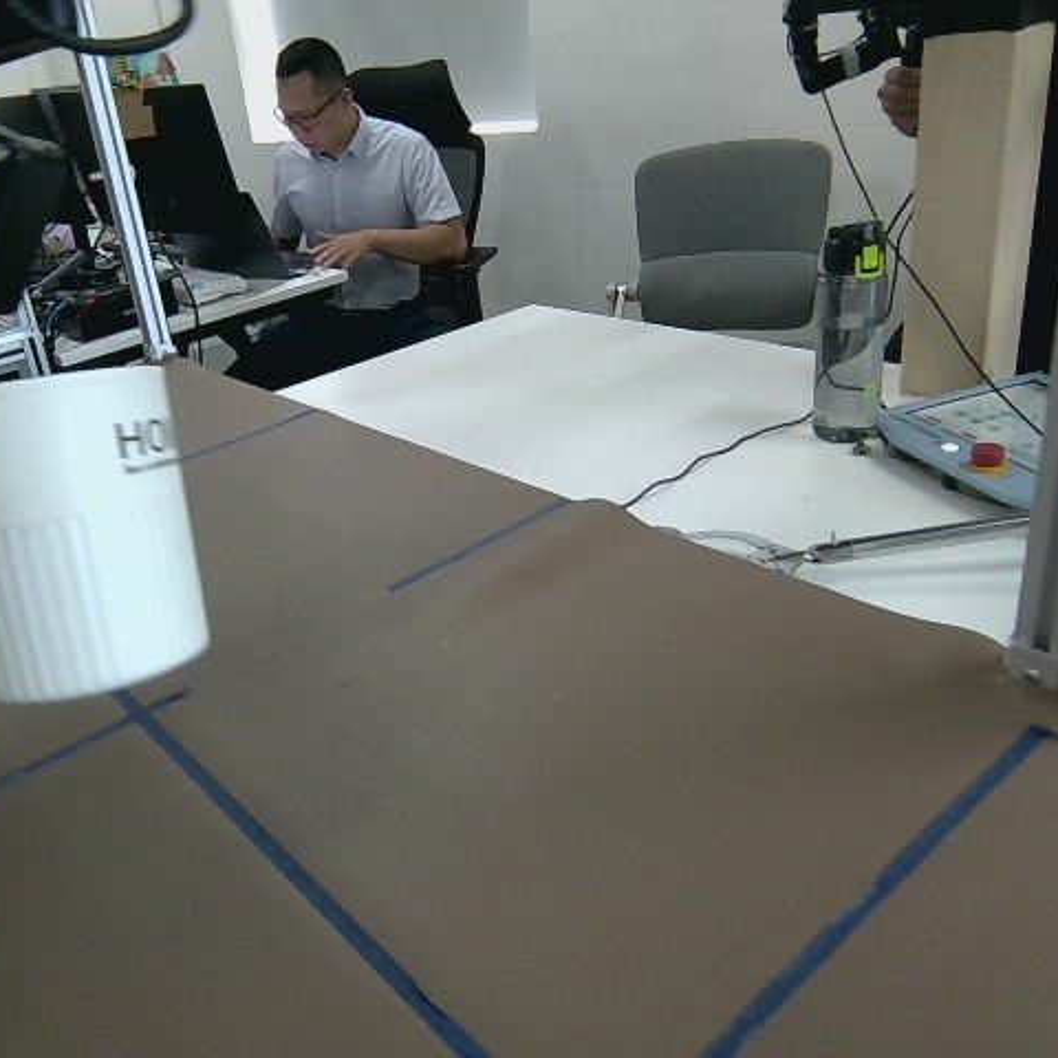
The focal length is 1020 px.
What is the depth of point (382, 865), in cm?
51.7
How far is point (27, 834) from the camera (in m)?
0.579
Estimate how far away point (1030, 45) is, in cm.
102.5
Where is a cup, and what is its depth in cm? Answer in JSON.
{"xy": [54, 479], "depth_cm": 33.9}
